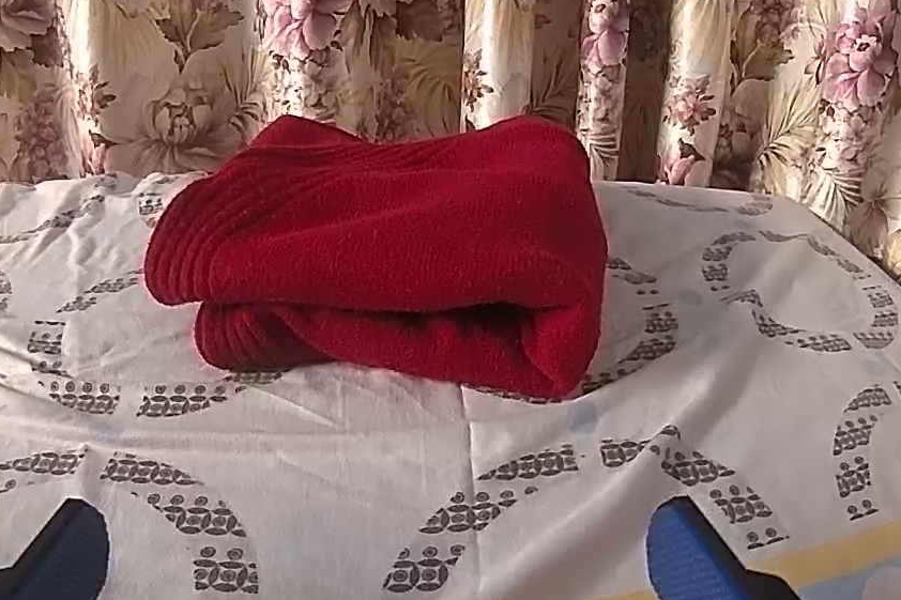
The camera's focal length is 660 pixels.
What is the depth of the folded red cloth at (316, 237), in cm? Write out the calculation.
Physical span: about 21.3 cm
Edge pixels: (156, 222), (606, 265)
Span in the image = sqrt((606 - 156)^2 + (265 - 222)^2) = 452 px
Depth = focal length * physical span / span in the image = 660 * 21.3 / 452 = 31.1 cm
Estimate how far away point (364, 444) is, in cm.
27.0
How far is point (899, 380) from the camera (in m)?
0.291
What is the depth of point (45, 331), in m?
0.347
